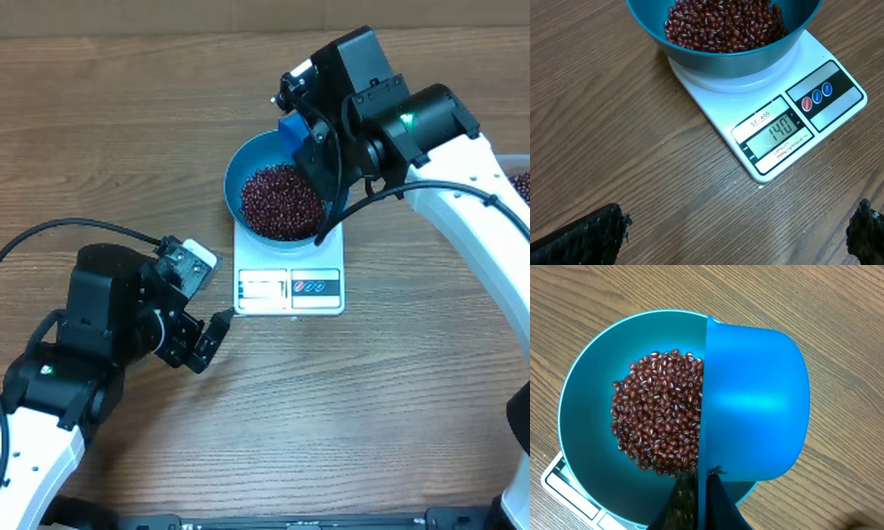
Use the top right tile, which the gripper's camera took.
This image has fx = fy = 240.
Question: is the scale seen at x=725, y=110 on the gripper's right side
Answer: nope

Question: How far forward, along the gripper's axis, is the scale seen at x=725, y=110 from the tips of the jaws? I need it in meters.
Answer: 0.157

